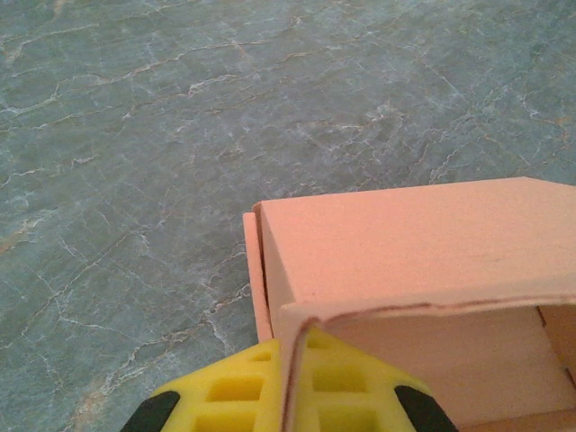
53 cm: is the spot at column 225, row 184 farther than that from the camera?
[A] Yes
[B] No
B
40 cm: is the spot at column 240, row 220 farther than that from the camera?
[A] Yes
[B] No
B
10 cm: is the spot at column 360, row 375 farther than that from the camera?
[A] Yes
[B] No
B
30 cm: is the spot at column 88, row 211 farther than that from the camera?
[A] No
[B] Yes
A
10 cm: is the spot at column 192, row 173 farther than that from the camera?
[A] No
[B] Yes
B
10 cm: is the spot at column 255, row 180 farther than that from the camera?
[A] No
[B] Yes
B
